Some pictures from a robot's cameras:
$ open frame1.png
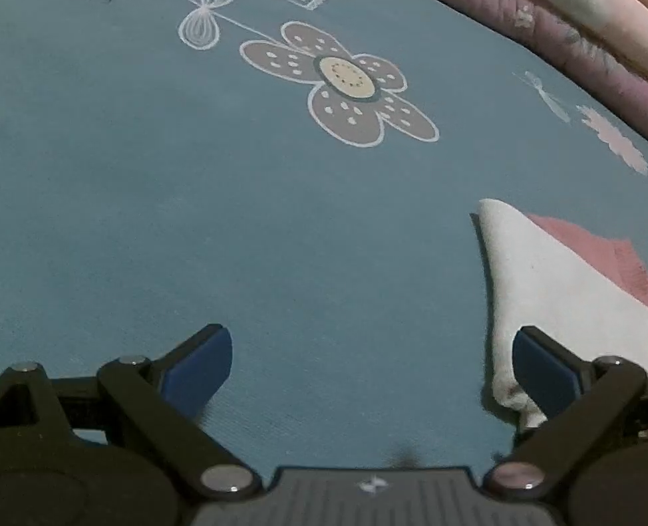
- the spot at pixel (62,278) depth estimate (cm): 19
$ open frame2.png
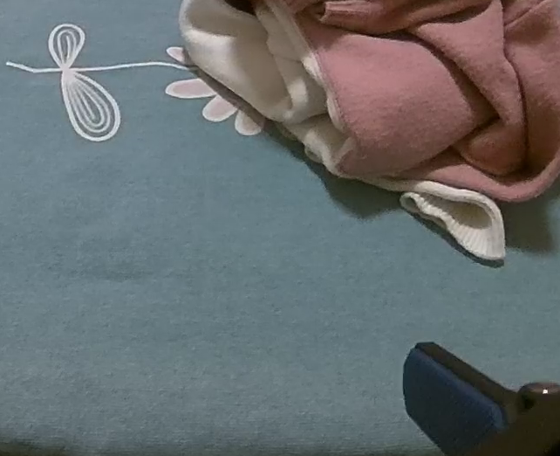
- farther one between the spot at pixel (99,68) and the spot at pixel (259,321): spot at pixel (99,68)
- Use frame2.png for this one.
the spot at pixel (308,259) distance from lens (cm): 36
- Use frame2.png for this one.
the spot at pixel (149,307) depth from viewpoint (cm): 32
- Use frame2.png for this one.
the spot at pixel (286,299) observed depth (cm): 34
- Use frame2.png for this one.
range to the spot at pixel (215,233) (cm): 36
